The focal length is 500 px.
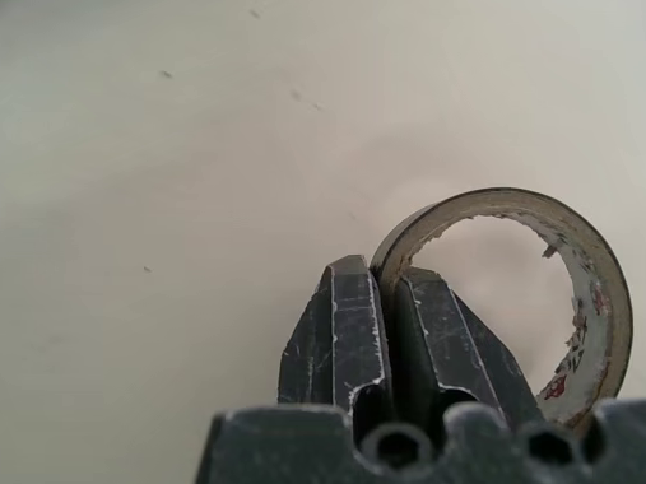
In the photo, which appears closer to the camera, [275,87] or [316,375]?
[316,375]

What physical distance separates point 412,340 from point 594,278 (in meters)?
0.05

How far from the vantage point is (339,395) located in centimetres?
6.1

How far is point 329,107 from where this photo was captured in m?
0.13

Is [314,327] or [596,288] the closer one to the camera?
[314,327]

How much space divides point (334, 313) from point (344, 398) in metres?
0.02

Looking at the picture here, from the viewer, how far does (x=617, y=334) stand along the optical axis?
0.309ft

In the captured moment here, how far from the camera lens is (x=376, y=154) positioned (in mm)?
121

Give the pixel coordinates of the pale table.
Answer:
(133,214)

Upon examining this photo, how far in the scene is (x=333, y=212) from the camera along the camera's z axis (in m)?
0.11

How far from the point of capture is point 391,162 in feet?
0.39

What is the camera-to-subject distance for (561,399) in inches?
3.89

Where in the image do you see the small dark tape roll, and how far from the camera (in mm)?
(584, 291), 104 mm

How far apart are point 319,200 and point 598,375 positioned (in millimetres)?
68

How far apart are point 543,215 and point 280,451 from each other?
0.231 ft

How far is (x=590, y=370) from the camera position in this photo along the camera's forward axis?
0.319 ft

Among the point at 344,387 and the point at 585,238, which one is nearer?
the point at 344,387

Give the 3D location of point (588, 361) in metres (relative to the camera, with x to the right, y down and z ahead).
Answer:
(0.054, 0.024, 0.100)

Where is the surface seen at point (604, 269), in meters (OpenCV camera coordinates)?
(0.055, 0.005, 0.096)
